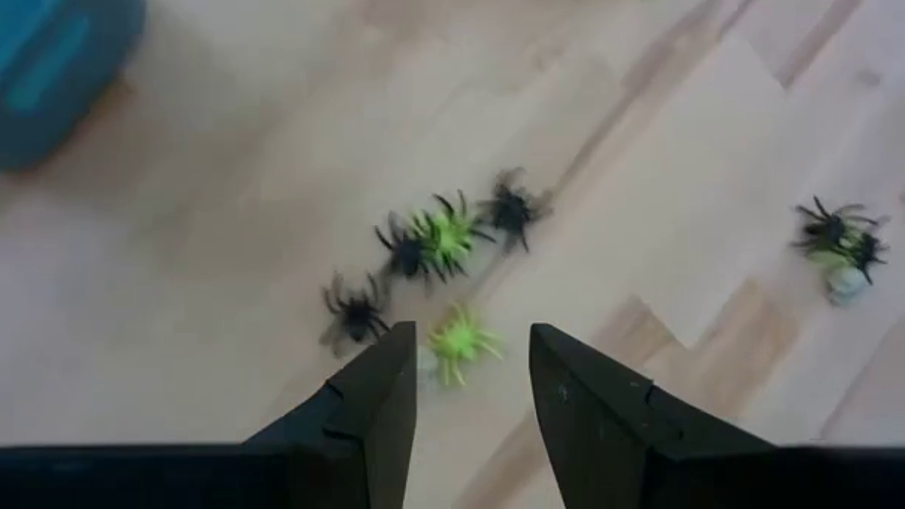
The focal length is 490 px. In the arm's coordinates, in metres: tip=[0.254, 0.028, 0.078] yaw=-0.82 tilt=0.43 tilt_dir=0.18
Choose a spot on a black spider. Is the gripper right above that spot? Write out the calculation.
Black spider: pixel (359, 309)
Where the gripper would land: (406, 310)
Gap right in the picture ≈ -0.018 m
Gap up in the picture ≈ 0.001 m
Picture right, in the arm's axes = (cos(yaw), sin(yaw)) = (cos(-0.82), sin(-0.82)) = (0.682, -0.731)
Picture up, in the arm's axes = (-sin(yaw), cos(yaw)) = (0.731, 0.682)
Move = gap right × picture right + gap up × picture up = -0.018 × (0.682, -0.731) + 0.001 × (0.731, 0.682) = (-0.012, 0.014) m
Target = tip + move = (0.254, 0.028) + (-0.012, 0.014) = (0.242, 0.042) m
Distance to move = √((-0.012)² + 0.014²) = 0.018 m
Lined up (within 0.02 m)? 0.018 < 0.02, so yes
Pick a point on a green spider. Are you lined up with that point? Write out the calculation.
Green spider: pixel (462, 339)
Where the gripper would land: (406, 310)
Gap right in the picture ≈ 0.023 m
Gap up in the picture ≈ -0.012 m
Picture right, in the arm's axes = (cos(yaw), sin(yaw)) = (cos(-0.82), sin(-0.82)) = (0.682, -0.731)
Picture up, in the arm's axes = (-sin(yaw), cos(yaw)) = (0.731, 0.682)
Move = gap right × picture right + gap up × picture up = 0.023 × (0.682, -0.731) + (-0.012) × (0.731, 0.682) = (0.007, -0.025) m
Target = tip + move = (0.254, 0.028) + (0.007, -0.025) = (0.261, 0.003) m
Distance to move = √(0.007² + (-0.025)²) = 0.026 m
Lined up (within 0.02 m)? 0.026 ≥ 0.02, so no
